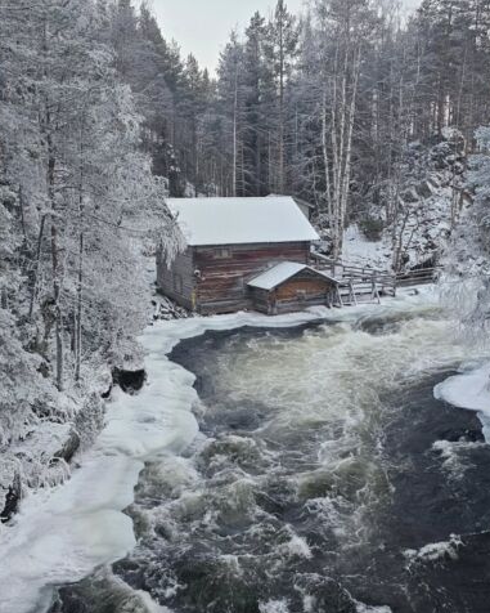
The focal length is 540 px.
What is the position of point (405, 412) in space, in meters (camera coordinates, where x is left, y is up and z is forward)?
(-5.05, -3.33, 16.29)

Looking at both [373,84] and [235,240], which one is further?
[373,84]

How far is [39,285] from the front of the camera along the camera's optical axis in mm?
13951

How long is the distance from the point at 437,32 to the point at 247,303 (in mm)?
28882

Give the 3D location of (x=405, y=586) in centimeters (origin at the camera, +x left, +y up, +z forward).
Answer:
(-270, -471, 863)

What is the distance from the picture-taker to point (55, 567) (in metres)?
9.47

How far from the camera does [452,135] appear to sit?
140 feet

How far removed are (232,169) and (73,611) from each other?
41.3m

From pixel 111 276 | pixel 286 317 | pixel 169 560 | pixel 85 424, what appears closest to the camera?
pixel 169 560

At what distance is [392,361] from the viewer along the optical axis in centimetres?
2162

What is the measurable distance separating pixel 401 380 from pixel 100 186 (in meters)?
12.1

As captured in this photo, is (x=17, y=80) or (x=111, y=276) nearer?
(x=17, y=80)

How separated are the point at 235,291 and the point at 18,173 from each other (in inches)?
744

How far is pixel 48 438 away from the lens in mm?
12544

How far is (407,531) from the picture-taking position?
402 inches

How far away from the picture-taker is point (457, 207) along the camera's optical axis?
38266 mm

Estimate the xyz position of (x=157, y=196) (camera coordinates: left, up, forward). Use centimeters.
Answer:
(315, 403, 2049)

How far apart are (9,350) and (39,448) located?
3.27m

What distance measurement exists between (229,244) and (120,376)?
524 inches

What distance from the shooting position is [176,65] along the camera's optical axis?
5144cm

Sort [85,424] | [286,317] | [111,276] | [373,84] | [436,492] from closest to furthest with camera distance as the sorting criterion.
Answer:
1. [436,492]
2. [85,424]
3. [111,276]
4. [286,317]
5. [373,84]

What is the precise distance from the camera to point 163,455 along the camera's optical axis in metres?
13.8

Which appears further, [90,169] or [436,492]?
[90,169]
